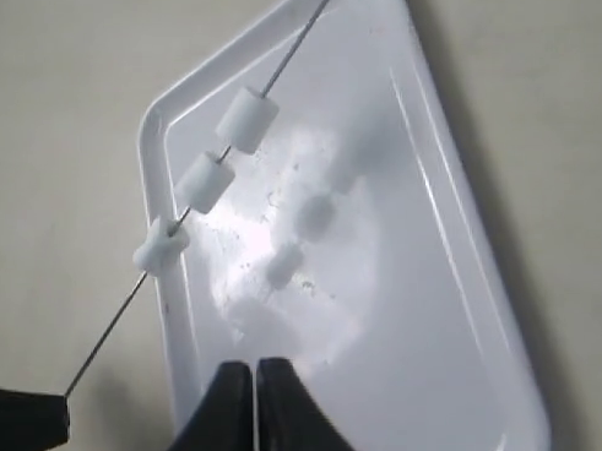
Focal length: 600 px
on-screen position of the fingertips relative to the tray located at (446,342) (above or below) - below
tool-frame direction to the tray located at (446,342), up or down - down
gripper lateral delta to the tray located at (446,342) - right: 3.2 inches
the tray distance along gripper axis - 4.7 inches
